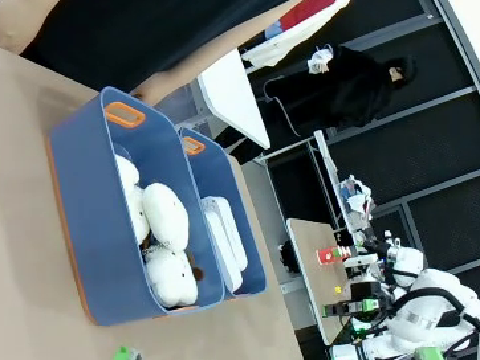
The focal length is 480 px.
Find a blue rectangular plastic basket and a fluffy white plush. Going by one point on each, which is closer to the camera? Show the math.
Blue rectangular plastic basket: at (109, 269), depth: about 49.3 cm
Fluffy white plush: at (166, 212), depth: about 60.5 cm
Depths: 49.3 < 60.5
Answer: blue rectangular plastic basket
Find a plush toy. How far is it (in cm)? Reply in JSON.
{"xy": [169, 271], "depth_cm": 62.2}
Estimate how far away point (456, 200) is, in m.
4.725
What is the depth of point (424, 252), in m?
4.938
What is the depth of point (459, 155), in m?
4.614
